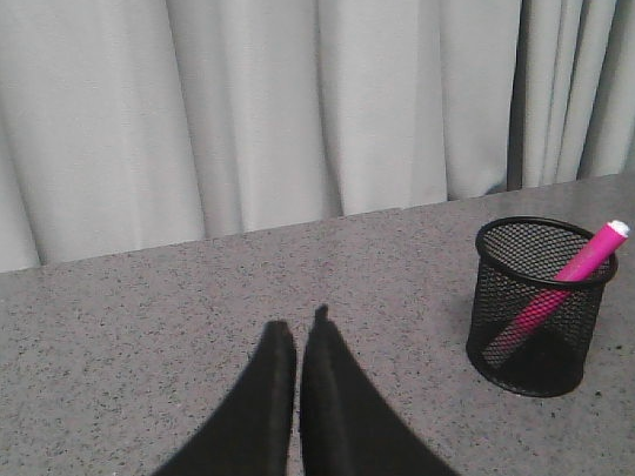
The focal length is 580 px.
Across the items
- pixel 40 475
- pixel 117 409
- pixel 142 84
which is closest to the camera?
pixel 40 475

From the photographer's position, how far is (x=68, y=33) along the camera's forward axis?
1.578 ft

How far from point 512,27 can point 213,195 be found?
374 mm

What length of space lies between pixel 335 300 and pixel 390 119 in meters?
0.211

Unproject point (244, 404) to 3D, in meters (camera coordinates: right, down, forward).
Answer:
(-0.010, 0.023, 0.081)

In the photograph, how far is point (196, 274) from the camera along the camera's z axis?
544 millimetres

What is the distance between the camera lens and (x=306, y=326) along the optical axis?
48.1cm

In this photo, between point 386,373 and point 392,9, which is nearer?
point 386,373

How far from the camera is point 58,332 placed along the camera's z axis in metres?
0.470

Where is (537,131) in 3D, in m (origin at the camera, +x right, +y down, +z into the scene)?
(0.263, -0.128, 0.696)

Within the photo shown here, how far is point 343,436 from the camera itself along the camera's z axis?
0.247 ft

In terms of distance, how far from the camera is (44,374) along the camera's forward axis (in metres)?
0.430

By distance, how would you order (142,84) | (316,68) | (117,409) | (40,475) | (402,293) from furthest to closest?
(316,68), (402,293), (142,84), (117,409), (40,475)

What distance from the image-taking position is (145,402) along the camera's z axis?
408mm

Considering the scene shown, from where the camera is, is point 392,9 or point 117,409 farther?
point 392,9

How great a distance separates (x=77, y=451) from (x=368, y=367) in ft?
0.669

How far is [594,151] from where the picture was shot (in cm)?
75.7

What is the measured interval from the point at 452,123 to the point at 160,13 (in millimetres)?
358

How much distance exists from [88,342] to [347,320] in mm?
207

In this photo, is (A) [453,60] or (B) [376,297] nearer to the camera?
(B) [376,297]

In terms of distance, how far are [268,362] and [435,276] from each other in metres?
0.466

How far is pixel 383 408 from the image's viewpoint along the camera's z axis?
0.272 ft

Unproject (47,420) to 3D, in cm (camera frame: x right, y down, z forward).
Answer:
(-18.0, 12.1, 39.4)
